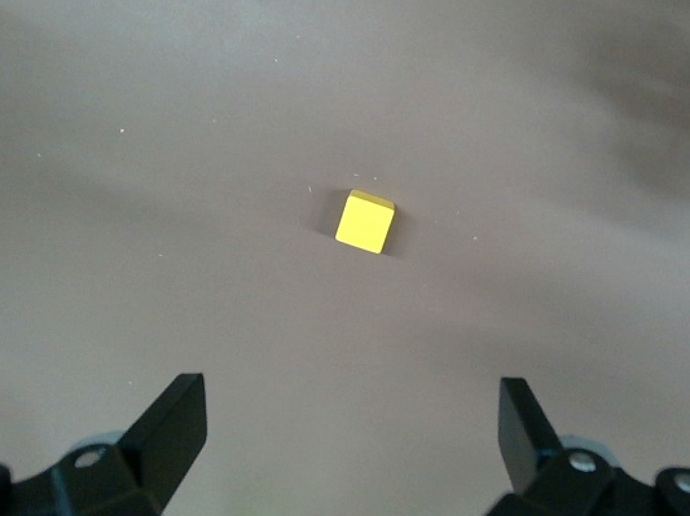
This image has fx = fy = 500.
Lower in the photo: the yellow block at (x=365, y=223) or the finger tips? The finger tips.
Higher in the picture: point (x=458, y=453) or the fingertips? The fingertips.
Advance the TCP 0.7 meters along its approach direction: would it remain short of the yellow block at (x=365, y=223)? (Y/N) N.
